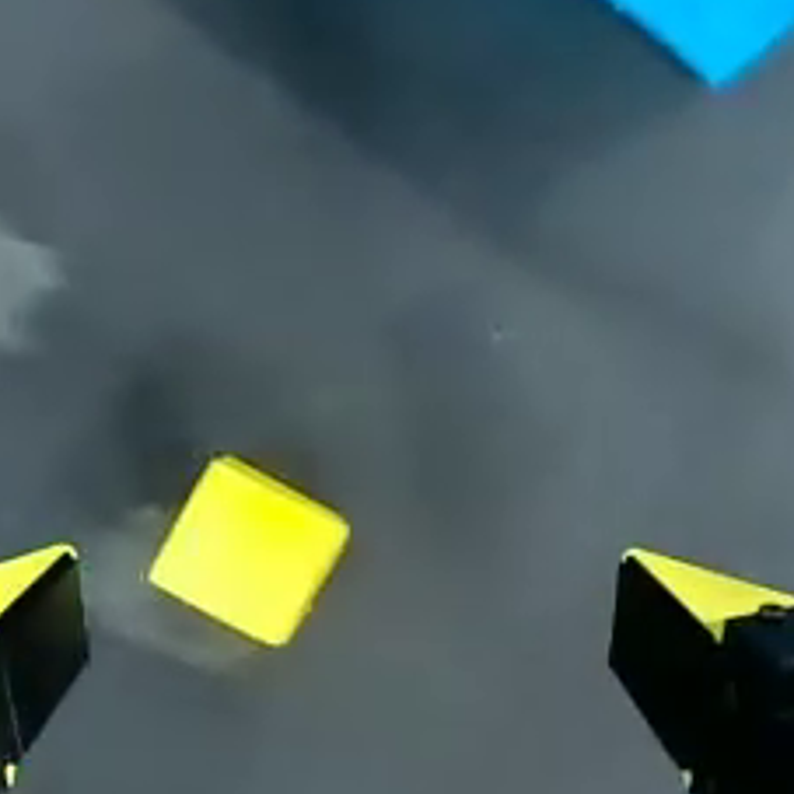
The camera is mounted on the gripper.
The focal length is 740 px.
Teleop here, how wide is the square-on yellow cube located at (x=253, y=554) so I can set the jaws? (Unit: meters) 0.032m
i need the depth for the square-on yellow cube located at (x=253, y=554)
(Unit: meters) 0.142m
